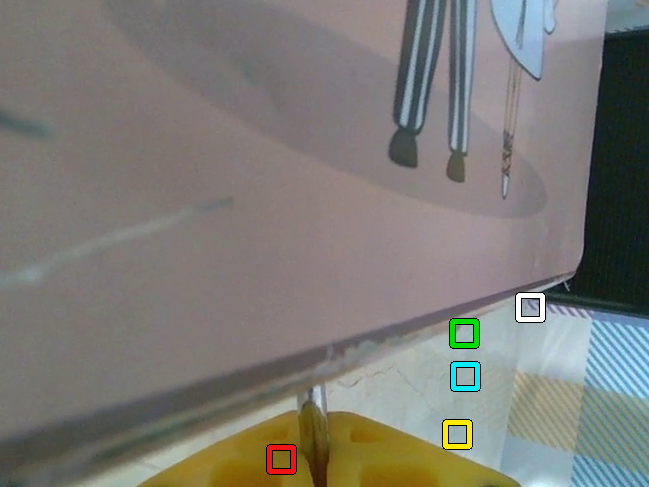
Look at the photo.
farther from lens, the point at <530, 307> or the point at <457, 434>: The point at <530, 307>
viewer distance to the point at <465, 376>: 0.399 meters
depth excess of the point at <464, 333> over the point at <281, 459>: 0.313 meters
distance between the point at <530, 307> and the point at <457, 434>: 0.337 meters
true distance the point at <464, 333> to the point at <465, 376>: 0.044 meters
